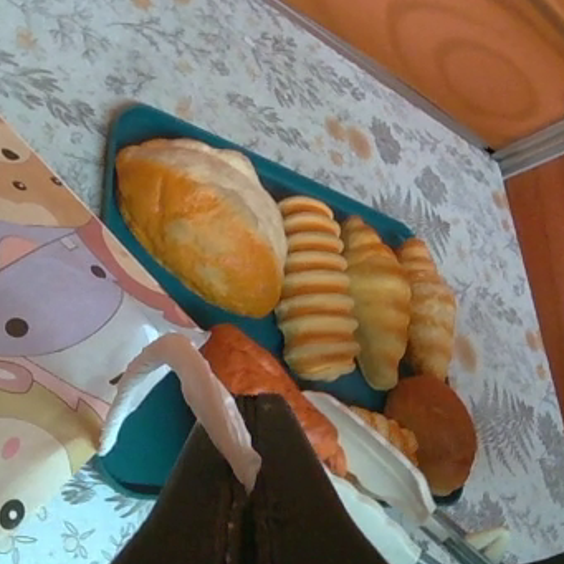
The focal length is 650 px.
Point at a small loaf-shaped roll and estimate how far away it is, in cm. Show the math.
Pixel: (381, 288)
Opposite edges: (372, 229), (392, 385)
Apparent span = √((392 − 372)² + (385 − 229)²) = 157 px
True span ≈ 13.3 cm
Depth = focal length × true span ÷ apparent span = 650 × 13.3 ÷ 157 = 55.1 cm
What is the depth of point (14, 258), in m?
0.176
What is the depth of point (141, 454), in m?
0.379
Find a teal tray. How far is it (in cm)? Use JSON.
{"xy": [152, 437], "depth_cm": 38.8}
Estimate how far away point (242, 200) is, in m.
0.426
